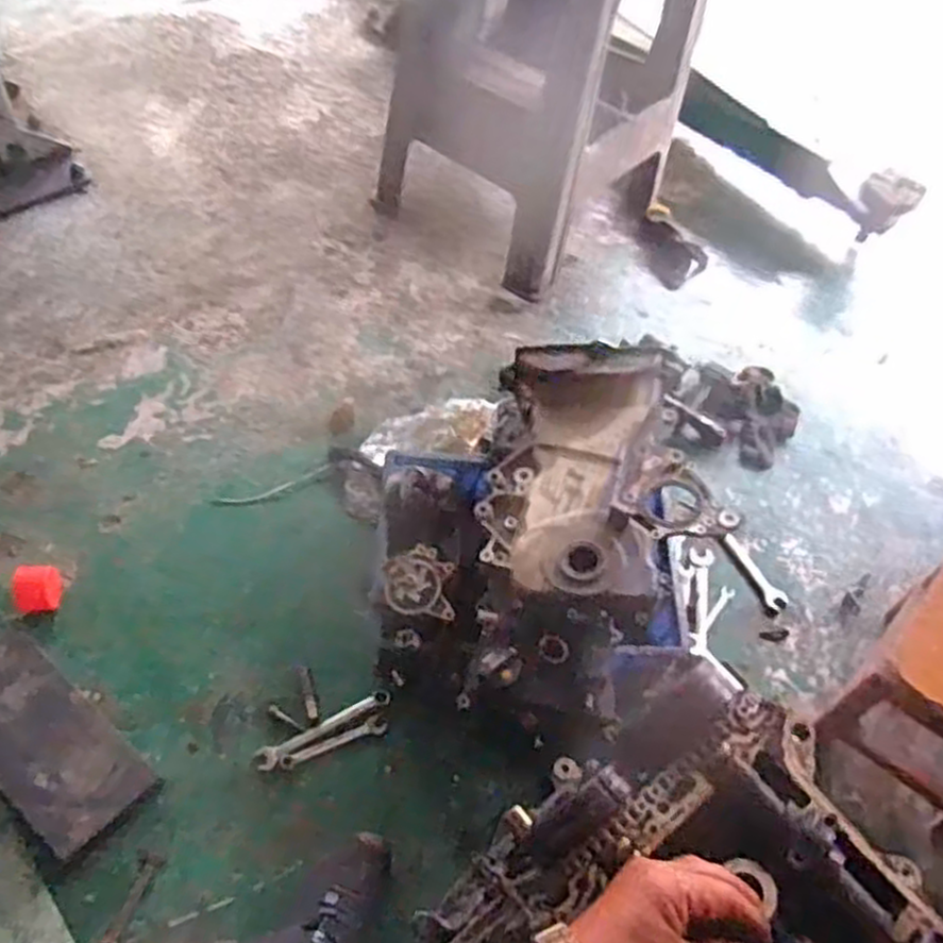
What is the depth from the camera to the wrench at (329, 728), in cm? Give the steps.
Edges: (255, 768), (389, 702)
True size parallel to the image plane ≈ 21.1 cm
Size in pixels = √((389 - 255)² + (768 - 702)²) = 149 px
Focal length ≈ 810 px
Distance = focal length · true size / size in pixels = 810 · 21.1 / 149 = 114.7 cm
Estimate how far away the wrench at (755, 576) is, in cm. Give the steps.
Edges: (721, 537), (782, 613)
True size parallel to the image plane ≈ 15.9 cm
Size in pixels = √((782 - 721)² + (613 - 537)²) = 97 px
Distance = focal length · true size / size in pixels = 810 · 15.9 / 97 = 132.8 cm
